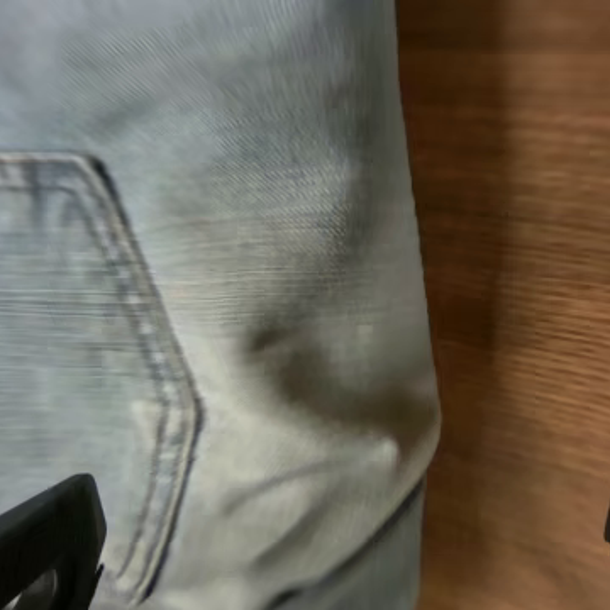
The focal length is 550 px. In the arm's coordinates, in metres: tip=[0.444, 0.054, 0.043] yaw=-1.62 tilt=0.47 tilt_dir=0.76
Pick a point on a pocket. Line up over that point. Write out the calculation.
Pocket: pixel (12, 382)
Going straight down, the gripper lands at: (410, 451)
Offset right in the picture ≈ -0.105 m
Offset up in the picture ≈ 0.008 m
Picture right, in the arm's axes = (cos(yaw), sin(yaw)) = (cos(-1.62), sin(-1.62)) = (-0.049, -0.999)
Picture up, in the arm's axes = (-sin(yaw), cos(yaw)) = (0.999, -0.049)
Move = offset right · picture right + offset up · picture up = -0.105 · (-0.049, -0.999) + 0.008 · (0.999, -0.049) = (0.013, 0.105) m
New position = tip + move = (0.444, 0.054) + (0.013, 0.105) = (0.457, 0.159) m
Length of the move = √(0.013² + 0.105²) = 0.106 m
Already lined up (within 0.02 m)? 0.106 ≥ 0.02, so no
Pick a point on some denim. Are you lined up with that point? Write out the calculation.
Denim: pixel (129, 297)
Going straight down, the gripper lands at: (410, 451)
Offset right in the picture ≈ -0.064 m
Offset up in the picture ≈ 0.032 m
Picture right, in the arm's axes = (cos(yaw), sin(yaw)) = (cos(-1.62), sin(-1.62)) = (-0.049, -0.999)
Picture up, in the arm's axes = (-sin(yaw), cos(yaw)) = (0.999, -0.049)
Move = offset right · picture right + offset up · picture up = -0.064 · (-0.049, -0.999) + 0.032 · (0.999, -0.049) = (0.035, 0.062) m
New position = tip + move = (0.444, 0.054) + (0.035, 0.062) = (0.479, 0.116) m
Length of the move = √(0.035² + 0.062²) = 0.071 m
Lined up (within 0.02 m)? 0.071 ≥ 0.02, so no
